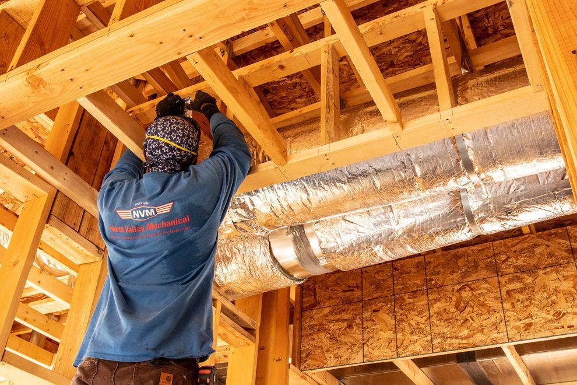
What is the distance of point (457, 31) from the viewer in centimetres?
324

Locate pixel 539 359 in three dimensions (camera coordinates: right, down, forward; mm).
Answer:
(2110, 1404, 4672)

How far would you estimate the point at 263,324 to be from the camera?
181 inches

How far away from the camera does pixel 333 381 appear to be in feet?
16.6

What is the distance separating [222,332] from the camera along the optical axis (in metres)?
4.06

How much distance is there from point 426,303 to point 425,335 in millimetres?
281

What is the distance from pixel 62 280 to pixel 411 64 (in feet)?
12.2

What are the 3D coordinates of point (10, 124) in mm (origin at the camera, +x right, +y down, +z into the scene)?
(-1230, -301, 2461)

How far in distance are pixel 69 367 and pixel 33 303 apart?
259 centimetres

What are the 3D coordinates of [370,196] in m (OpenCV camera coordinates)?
(0.43, 0.02, 2.92)

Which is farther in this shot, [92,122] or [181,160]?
[92,122]

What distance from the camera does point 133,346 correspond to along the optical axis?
1849 mm

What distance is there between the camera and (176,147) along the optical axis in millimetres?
2172

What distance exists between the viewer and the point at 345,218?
11.5 ft

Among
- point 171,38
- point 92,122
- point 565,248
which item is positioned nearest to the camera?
point 171,38

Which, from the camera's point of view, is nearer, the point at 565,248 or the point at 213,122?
the point at 213,122

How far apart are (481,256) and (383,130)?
2573mm

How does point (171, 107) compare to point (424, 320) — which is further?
point (424, 320)

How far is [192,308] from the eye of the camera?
2.02 meters

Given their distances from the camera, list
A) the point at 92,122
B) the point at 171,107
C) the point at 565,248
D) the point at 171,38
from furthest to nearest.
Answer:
1. the point at 565,248
2. the point at 92,122
3. the point at 171,107
4. the point at 171,38

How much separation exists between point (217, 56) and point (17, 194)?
151 cm

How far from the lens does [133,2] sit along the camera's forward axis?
2395 millimetres

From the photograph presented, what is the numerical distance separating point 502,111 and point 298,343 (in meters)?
3.17
